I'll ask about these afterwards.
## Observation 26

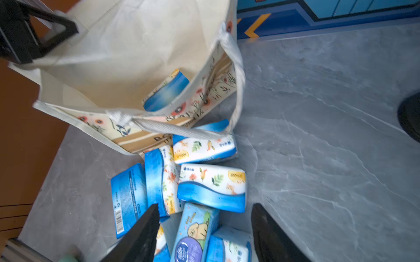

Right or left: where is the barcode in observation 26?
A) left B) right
A) left
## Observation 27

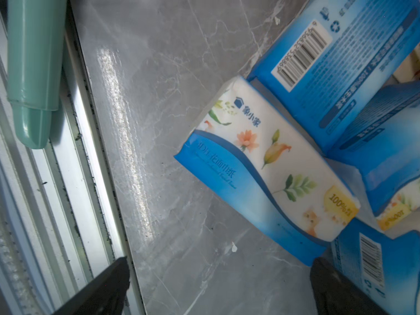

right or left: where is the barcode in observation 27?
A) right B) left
A) right
